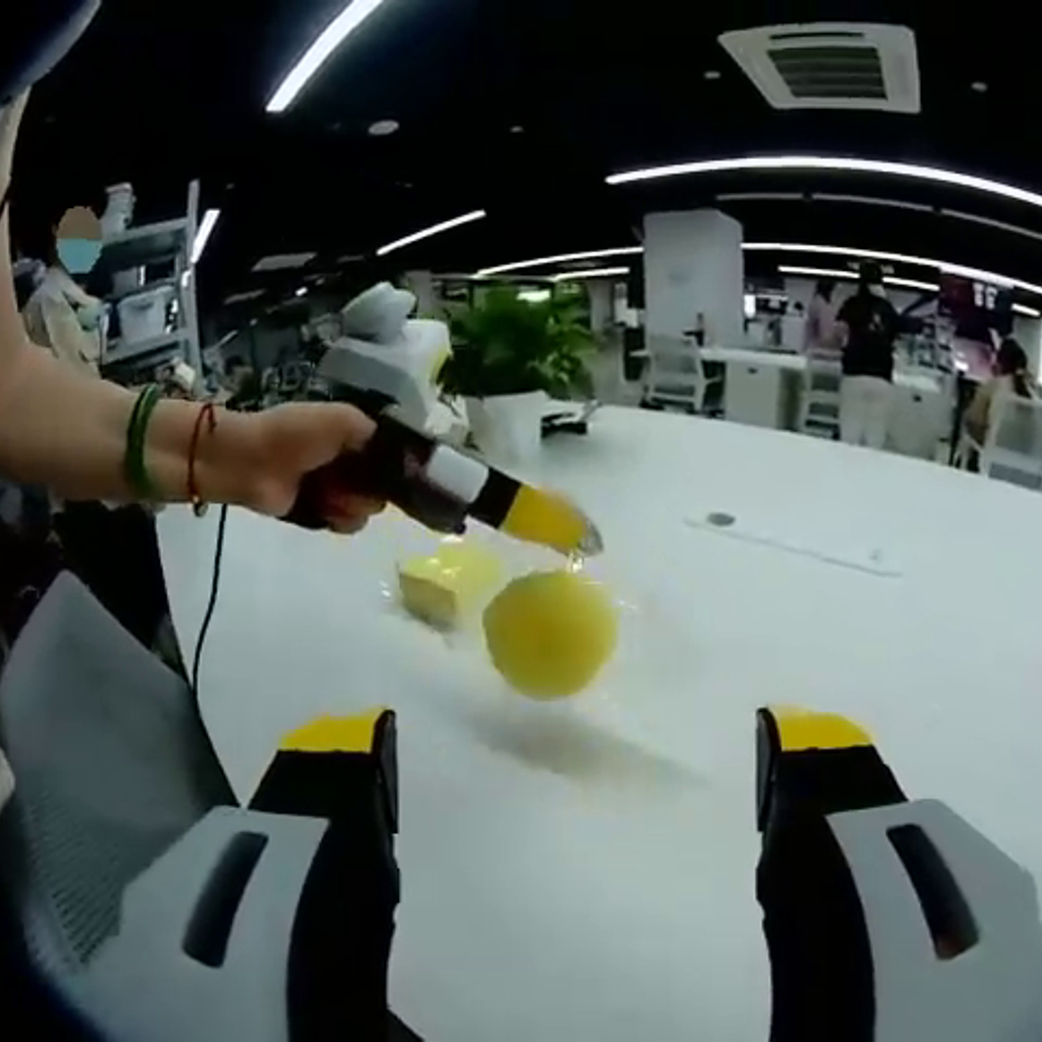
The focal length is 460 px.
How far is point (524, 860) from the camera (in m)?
0.200
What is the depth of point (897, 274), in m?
4.256
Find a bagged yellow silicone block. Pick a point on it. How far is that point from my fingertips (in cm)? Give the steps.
Where the fingertips would meet: at (614, 701), depth ≈ 12.8 cm
Bagged yellow silicone block: at (446, 585), depth ≈ 39.3 cm
Forward = object depth - fingertip depth = 39.3 - 12.8 = 26.5 cm
Right of the fingertips ≈ -12.7 cm
Down from the fingertips ≈ 0.8 cm
Distance = sqrt(forward^2 + right^2 + down^2) = sqrt(26.5^2 + (-12.7)^2 + 0.8^2) = 29.4 cm
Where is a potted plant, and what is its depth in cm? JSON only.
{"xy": [522, 348], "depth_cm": 76.0}
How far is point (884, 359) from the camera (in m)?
2.175
